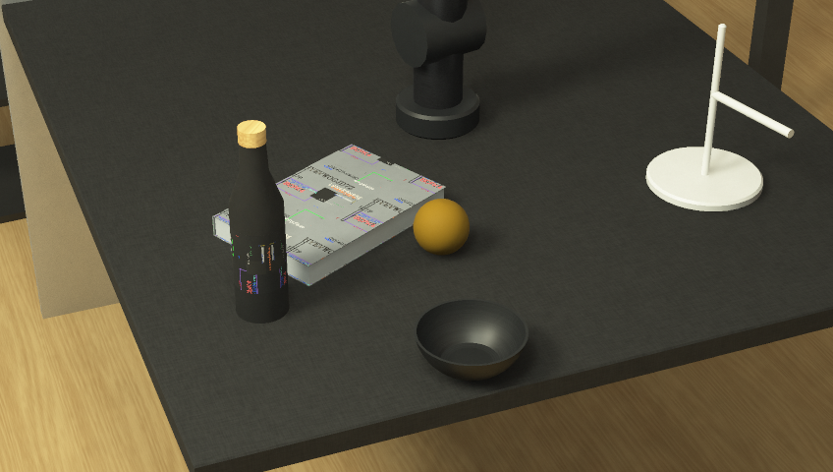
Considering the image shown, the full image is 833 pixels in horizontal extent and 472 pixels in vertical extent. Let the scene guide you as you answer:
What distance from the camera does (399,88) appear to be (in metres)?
2.206

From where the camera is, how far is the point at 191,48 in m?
2.312

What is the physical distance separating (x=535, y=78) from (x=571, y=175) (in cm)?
27.9

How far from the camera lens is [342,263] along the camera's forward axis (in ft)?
5.964

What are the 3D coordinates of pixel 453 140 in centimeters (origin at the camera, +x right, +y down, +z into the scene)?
(4.9, -12.8, 207.7)

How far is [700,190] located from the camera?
1.941 m

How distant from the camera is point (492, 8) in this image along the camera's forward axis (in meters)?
2.437

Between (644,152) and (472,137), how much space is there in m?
0.231

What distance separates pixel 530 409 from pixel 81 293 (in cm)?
83.5

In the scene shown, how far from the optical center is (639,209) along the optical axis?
6.325 feet

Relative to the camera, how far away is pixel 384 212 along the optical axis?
1.867m

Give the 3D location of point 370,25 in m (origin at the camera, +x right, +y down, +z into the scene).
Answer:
(-0.070, -0.323, 2.384)

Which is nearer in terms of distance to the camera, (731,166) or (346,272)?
(346,272)

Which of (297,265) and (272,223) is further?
(297,265)

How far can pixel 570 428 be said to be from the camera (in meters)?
2.513

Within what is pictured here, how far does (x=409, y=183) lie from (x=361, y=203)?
7.4cm

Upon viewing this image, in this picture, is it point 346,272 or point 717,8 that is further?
point 717,8
